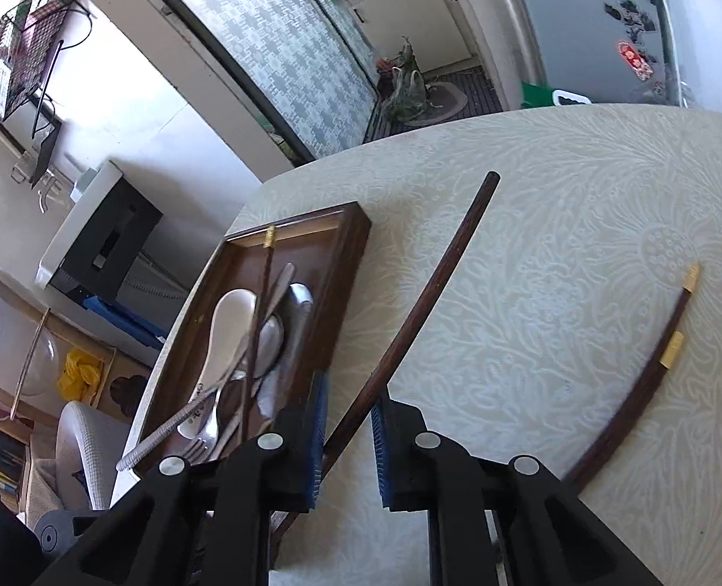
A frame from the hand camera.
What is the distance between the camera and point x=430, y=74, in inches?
66.1 in
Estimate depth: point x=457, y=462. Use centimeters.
7.1 cm
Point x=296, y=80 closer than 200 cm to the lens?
yep
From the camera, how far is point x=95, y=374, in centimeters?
87.1 cm
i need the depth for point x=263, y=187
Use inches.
17.6 in
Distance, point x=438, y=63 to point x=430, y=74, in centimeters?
9.5 cm
